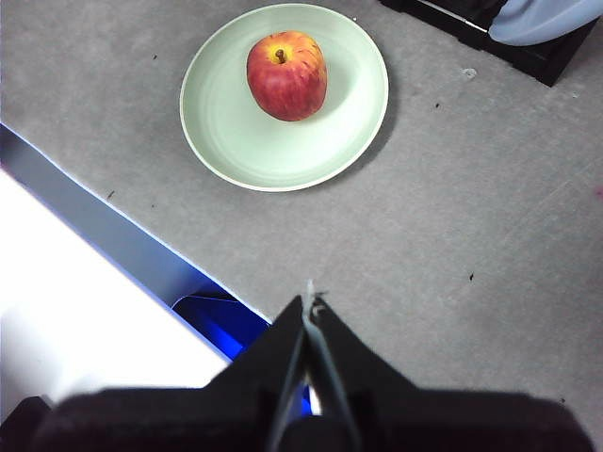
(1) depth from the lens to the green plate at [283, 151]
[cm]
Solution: 41.1 centimetres
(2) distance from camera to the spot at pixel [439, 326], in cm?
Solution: 35.5 centimetres
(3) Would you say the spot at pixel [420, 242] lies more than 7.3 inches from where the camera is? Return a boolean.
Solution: true
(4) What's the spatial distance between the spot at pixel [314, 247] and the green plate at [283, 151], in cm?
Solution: 10.0 centimetres
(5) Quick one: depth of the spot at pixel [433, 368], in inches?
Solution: 13.6 inches
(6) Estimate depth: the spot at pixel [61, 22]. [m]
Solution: 0.492 metres
